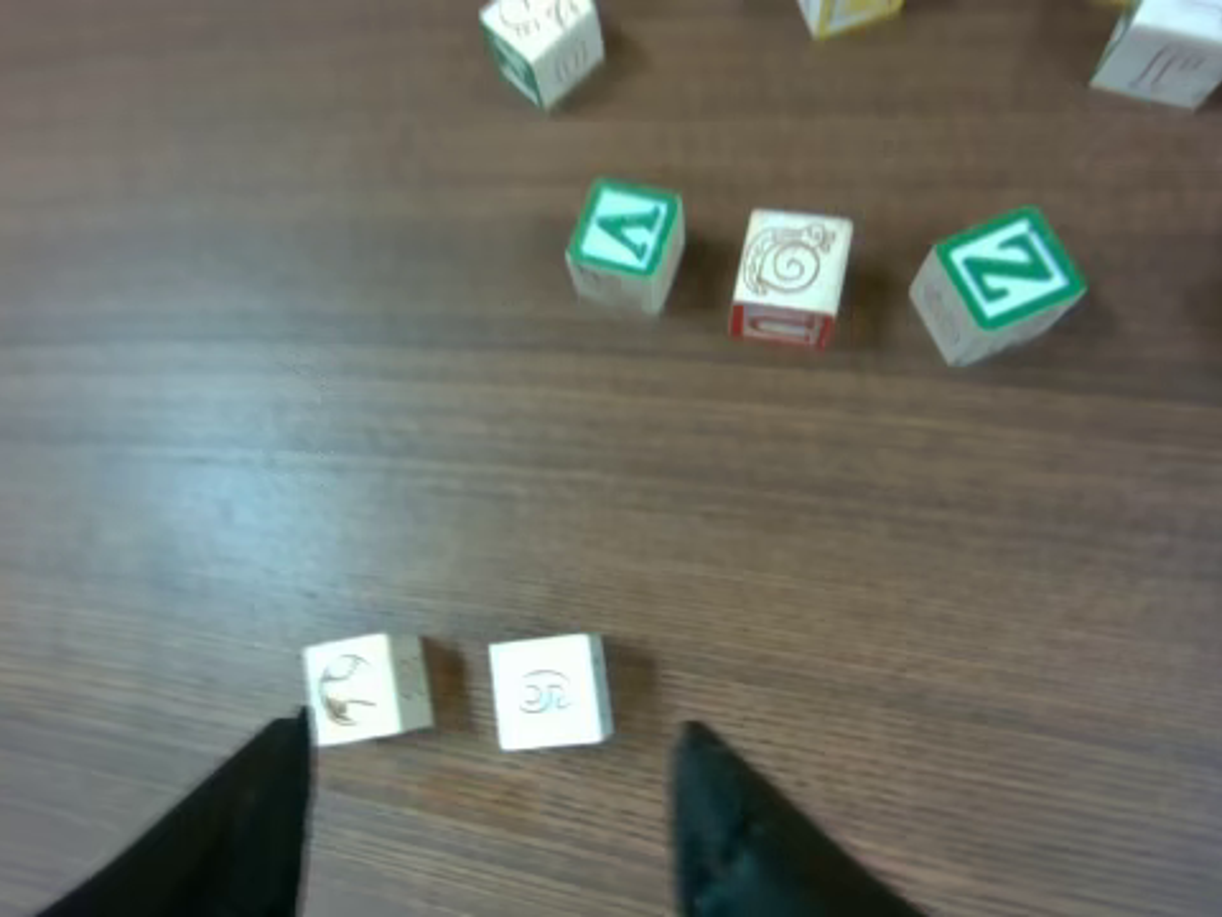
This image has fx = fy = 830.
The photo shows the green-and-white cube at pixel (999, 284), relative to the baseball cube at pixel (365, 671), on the right.
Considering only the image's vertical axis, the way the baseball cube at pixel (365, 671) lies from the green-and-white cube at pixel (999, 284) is down.
